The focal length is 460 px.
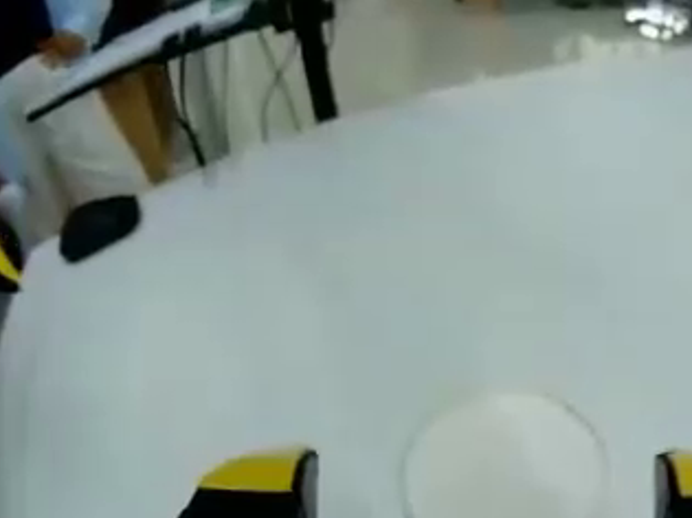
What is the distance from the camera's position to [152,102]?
1.625 m

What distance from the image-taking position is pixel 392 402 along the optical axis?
215 mm

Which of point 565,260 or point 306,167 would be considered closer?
point 565,260

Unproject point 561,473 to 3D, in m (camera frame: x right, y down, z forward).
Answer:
(0.048, 0.053, 0.095)

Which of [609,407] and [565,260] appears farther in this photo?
[565,260]

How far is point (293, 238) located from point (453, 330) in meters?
0.149

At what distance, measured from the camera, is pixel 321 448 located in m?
0.204

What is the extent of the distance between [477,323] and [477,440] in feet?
0.453

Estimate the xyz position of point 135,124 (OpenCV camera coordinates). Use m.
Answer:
(-0.827, -0.484, 1.590)

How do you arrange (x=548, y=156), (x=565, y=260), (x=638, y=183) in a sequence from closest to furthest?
(x=565, y=260), (x=638, y=183), (x=548, y=156)

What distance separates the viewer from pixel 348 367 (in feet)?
0.782

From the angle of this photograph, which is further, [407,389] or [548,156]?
[548,156]

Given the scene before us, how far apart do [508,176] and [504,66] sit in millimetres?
2995

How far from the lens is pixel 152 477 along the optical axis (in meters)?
0.210

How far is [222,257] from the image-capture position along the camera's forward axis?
344mm

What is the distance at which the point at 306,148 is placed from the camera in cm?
46.3

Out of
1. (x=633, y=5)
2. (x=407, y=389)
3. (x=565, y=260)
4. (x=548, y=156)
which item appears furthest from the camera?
(x=633, y=5)

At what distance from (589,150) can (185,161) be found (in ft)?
5.381

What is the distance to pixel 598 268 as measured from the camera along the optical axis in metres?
0.247

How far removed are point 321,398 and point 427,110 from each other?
1.171ft

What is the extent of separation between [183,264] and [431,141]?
245mm

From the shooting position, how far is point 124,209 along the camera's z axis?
42.0 cm

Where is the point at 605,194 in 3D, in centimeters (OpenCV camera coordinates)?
(18.8, -4.9, 30.2)
